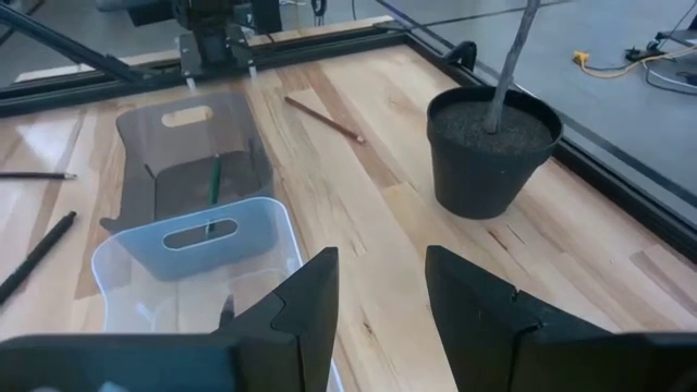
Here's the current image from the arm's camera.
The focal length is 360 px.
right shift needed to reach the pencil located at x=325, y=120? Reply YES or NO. NO
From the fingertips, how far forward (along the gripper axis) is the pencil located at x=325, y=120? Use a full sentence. Ignoring sideways offset, the pencil located at x=325, y=120 is ahead of the fingertips along the approach axis by 42.4 cm.
